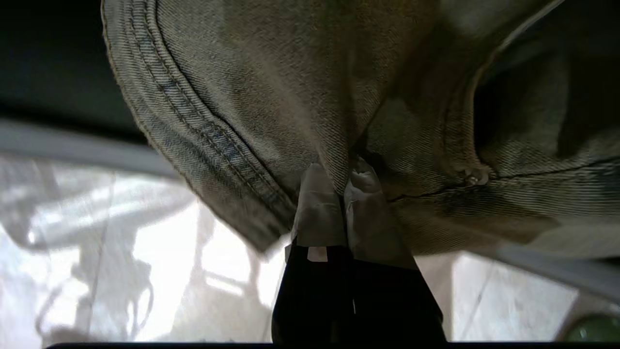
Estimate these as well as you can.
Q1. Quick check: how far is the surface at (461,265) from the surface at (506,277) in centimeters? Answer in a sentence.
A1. The segment joining the surface at (461,265) and the surface at (506,277) has a length of 7.5cm.

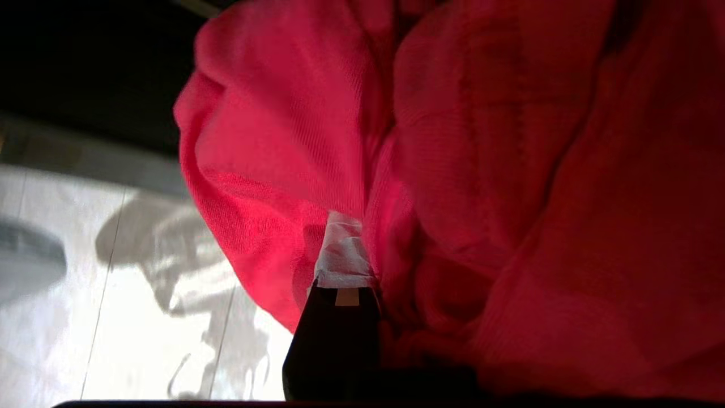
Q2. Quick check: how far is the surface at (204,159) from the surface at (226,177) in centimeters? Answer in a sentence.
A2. The segment joining the surface at (204,159) and the surface at (226,177) has a length of 0.8cm.

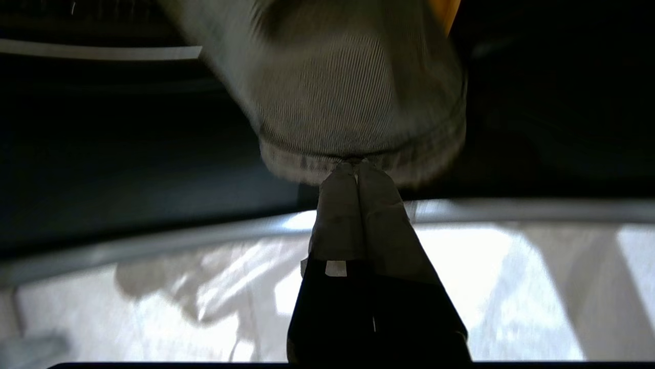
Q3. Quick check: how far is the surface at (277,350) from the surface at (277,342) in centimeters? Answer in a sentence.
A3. The segment joining the surface at (277,350) and the surface at (277,342) has a length of 1.8cm.

